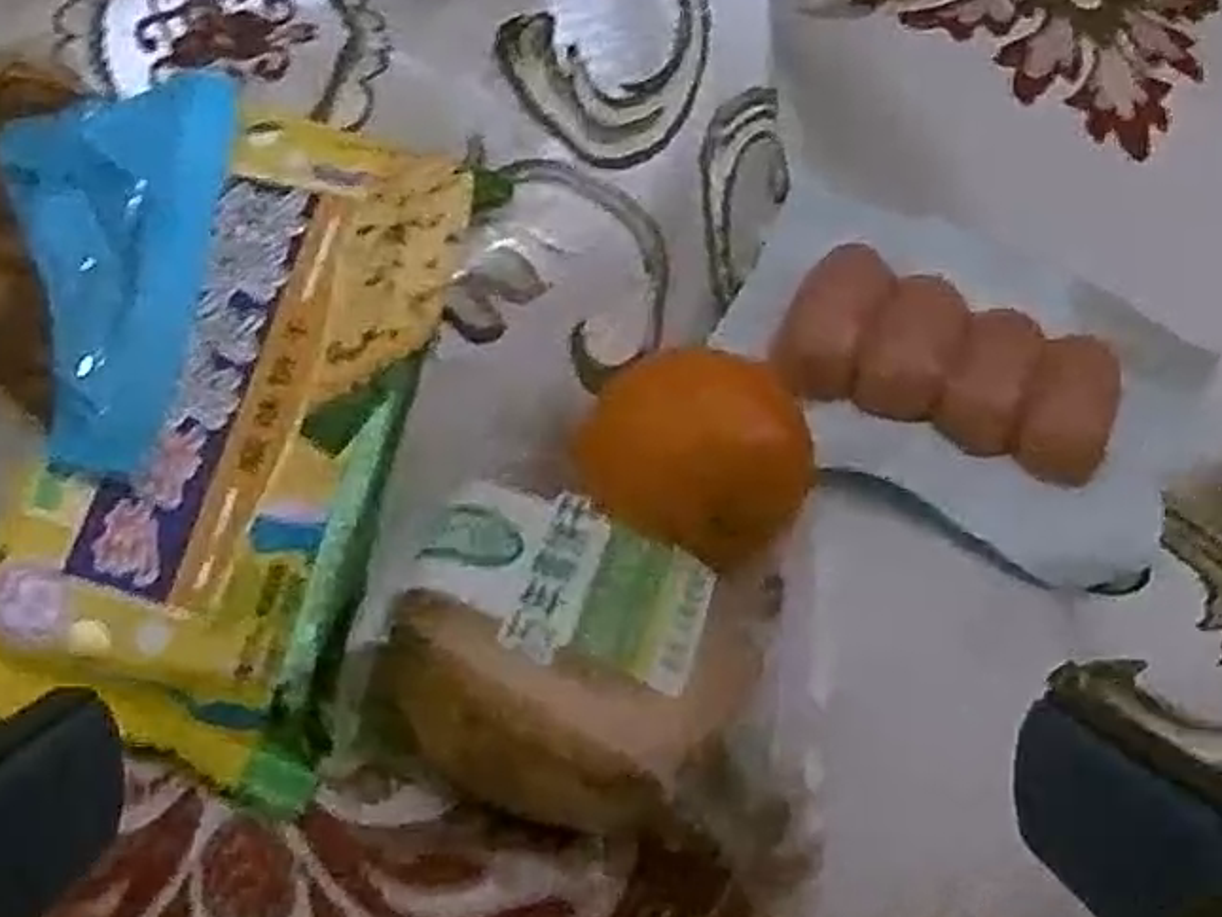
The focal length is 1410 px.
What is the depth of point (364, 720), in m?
0.19
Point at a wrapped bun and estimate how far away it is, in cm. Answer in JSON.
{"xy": [559, 660], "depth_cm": 17.7}
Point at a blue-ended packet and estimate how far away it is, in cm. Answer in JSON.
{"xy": [108, 258], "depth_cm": 20.3}
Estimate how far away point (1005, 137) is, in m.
0.28
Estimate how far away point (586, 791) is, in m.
0.18
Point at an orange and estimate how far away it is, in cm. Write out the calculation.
Pixel: (690, 446)
Opposite edges: (599, 391), (804, 503)
Size in pixels = √((804 - 599)² + (503 - 391)²) = 234 px
Physical size ≈ 3.7 cm
Distance from the camera = focal length · physical size / size in pixels = 1410 · 3.7 / 234 = 22.3 cm
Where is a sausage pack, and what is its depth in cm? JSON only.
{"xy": [948, 355], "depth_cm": 24.9}
